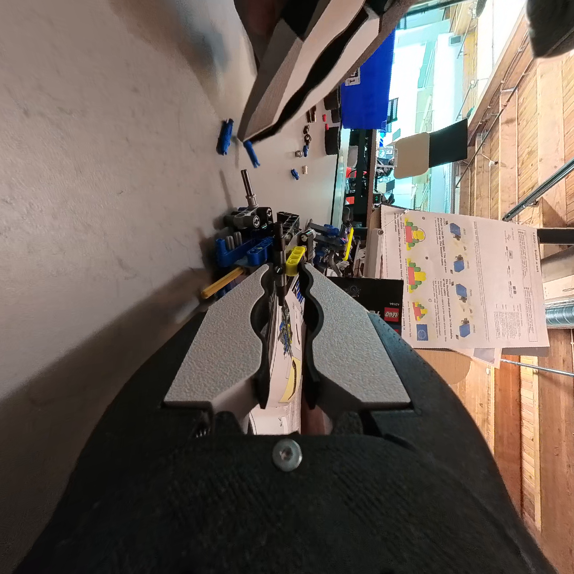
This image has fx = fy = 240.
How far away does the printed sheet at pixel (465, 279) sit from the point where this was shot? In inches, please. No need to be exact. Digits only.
20
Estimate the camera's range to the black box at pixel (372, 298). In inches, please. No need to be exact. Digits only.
14
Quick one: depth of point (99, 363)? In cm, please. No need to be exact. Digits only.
9
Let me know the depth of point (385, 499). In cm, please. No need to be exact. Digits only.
4
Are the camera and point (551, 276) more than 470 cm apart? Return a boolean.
False
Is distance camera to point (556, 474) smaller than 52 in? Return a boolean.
False
